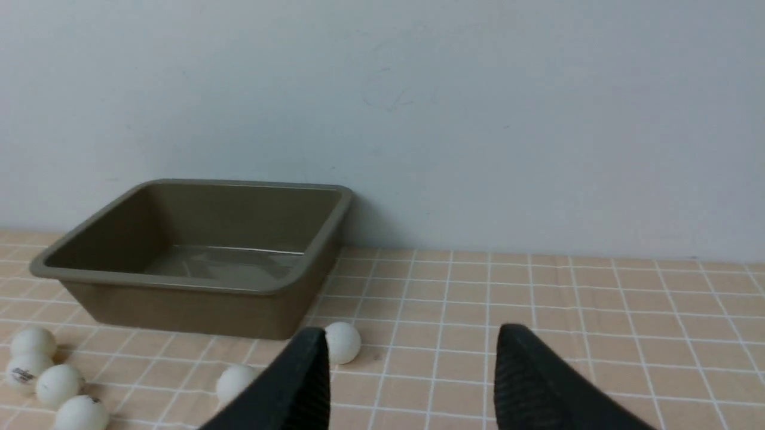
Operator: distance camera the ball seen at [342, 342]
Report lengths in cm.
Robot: That's 51.2 cm.
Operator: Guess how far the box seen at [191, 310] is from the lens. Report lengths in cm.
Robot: 55.4 cm or so.
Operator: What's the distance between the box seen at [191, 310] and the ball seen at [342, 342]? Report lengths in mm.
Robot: Somewhere around 165 mm.
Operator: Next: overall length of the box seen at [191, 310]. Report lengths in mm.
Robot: around 313 mm
